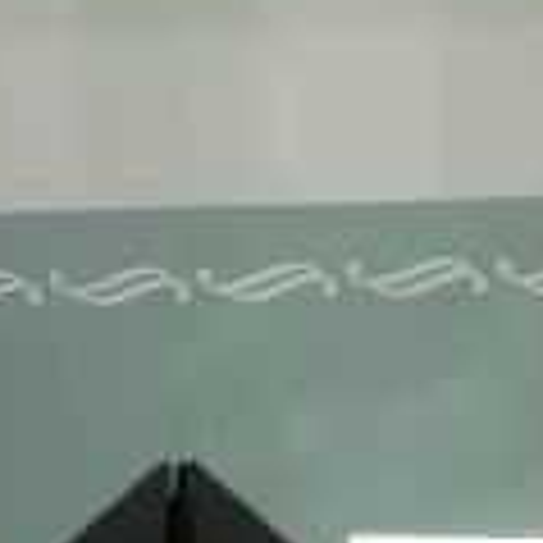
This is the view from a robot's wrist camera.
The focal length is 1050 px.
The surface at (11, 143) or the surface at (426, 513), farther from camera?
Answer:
The surface at (426, 513).
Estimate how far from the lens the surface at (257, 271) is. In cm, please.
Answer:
Approximately 26.0 cm.
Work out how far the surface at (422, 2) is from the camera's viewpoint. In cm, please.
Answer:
Approximately 24.3 cm.
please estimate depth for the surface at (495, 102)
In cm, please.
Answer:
Approximately 25.2 cm.
